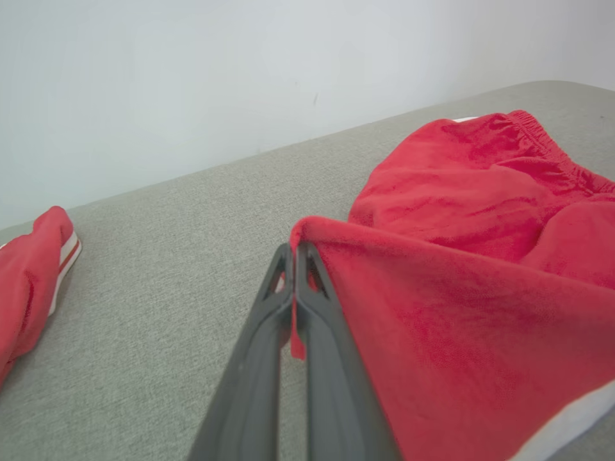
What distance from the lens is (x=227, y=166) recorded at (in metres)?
0.357

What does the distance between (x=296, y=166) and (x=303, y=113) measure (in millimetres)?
253

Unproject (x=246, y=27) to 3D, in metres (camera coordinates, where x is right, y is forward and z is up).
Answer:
(-0.086, 0.428, 0.288)

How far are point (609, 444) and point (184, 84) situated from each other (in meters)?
0.519

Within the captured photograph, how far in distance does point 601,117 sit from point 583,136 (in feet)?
0.259

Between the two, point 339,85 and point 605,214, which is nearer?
point 605,214

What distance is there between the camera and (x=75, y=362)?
0.164 meters

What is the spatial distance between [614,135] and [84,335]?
19.75 inches

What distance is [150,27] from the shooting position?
378 mm

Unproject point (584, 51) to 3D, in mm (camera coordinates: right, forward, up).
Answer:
(686, 763, 443)

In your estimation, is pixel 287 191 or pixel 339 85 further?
pixel 339 85

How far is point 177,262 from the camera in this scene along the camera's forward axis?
21.7cm

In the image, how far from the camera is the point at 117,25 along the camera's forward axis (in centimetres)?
36.1

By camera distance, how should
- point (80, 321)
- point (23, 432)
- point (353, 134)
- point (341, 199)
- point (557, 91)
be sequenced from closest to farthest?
point (23, 432)
point (80, 321)
point (341, 199)
point (353, 134)
point (557, 91)

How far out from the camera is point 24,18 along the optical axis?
0.317m

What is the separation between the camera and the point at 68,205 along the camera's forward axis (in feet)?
1.446

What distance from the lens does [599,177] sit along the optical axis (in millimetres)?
230
